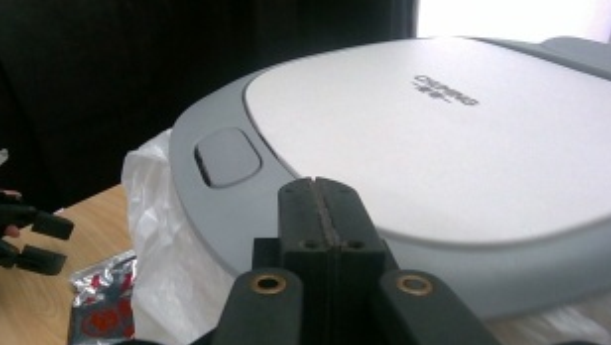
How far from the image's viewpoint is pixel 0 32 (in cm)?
104.4

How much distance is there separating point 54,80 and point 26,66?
0.251ft

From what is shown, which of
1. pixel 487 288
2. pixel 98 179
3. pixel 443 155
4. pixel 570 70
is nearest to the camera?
pixel 487 288

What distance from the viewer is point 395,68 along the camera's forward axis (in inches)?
8.60

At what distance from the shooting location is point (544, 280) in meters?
0.109

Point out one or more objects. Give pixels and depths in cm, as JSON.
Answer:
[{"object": "small grey oblong release button", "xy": [227, 157], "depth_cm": 16.2}]

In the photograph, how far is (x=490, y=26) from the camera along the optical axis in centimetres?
169.5

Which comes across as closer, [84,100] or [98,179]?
[84,100]

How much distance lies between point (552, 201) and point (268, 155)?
0.090 metres

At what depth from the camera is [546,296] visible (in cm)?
10.8

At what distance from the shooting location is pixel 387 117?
173 millimetres

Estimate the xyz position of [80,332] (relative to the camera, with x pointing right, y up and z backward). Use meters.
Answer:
(-0.213, -0.151, -0.388)

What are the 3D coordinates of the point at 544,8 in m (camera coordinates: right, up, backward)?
(0.820, 0.563, -1.560)

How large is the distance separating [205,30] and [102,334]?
1.245 metres

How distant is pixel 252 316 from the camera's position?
6.3 centimetres

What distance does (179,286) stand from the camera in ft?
0.452

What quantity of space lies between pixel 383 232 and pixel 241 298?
0.134 feet

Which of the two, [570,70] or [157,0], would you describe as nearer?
[570,70]
